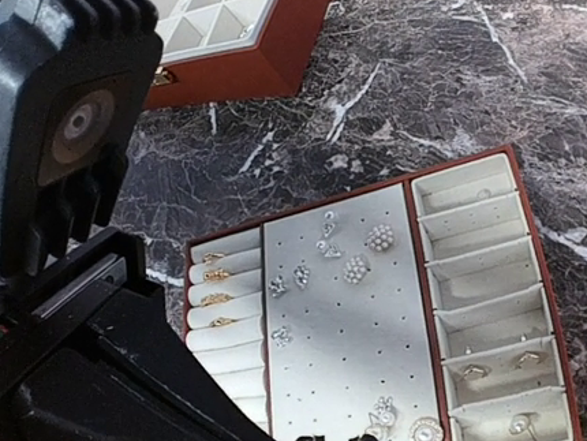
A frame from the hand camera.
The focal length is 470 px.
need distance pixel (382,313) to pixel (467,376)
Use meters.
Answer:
My estimate is 0.052 m.
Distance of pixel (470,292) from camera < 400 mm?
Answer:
yes
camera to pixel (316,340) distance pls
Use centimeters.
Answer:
Estimated at 23.6 cm.
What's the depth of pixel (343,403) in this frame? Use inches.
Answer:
Looks like 8.5 in.
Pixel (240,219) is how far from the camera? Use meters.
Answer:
Pixel (240,219) sits about 0.326 m away.
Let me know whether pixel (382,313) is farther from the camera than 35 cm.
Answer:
no
